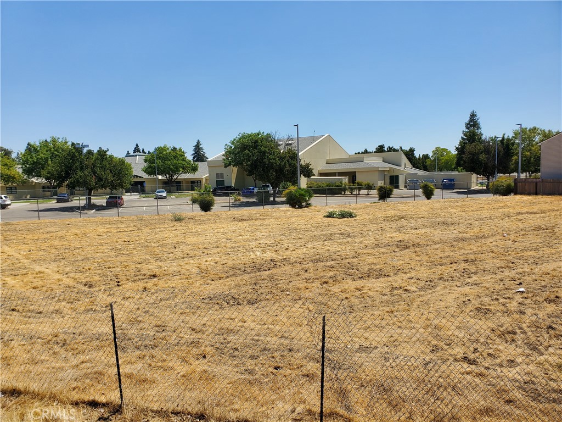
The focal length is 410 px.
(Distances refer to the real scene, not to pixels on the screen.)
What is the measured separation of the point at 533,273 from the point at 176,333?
954 centimetres

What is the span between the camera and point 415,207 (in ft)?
102

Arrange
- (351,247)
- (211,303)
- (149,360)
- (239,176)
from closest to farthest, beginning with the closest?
1. (149,360)
2. (211,303)
3. (351,247)
4. (239,176)

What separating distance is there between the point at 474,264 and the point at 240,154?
156 ft

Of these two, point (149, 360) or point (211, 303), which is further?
point (211, 303)

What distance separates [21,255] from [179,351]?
12.0 meters

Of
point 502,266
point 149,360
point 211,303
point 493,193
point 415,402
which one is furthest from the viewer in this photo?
point 493,193

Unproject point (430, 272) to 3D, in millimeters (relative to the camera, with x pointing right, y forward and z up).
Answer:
(4274, 11711, -1771)

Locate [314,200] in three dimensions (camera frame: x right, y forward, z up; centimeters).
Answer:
(387, 4684, 123)

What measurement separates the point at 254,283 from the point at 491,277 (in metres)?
6.37

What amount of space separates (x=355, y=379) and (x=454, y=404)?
1.36 m

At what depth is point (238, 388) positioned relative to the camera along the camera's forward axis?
5.83 m

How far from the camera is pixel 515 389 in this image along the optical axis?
5723 millimetres

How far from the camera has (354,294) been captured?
985 centimetres

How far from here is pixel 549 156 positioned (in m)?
44.2

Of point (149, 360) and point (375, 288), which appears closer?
point (149, 360)

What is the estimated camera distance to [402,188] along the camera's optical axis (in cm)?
6456

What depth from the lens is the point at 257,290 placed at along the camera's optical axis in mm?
10398

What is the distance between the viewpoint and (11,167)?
225ft

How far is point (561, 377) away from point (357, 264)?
23.7 feet

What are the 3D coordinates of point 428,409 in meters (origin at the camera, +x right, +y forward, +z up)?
(1.91, 5.29, -2.56)

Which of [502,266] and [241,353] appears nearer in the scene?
[241,353]

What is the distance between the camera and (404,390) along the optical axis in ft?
18.7
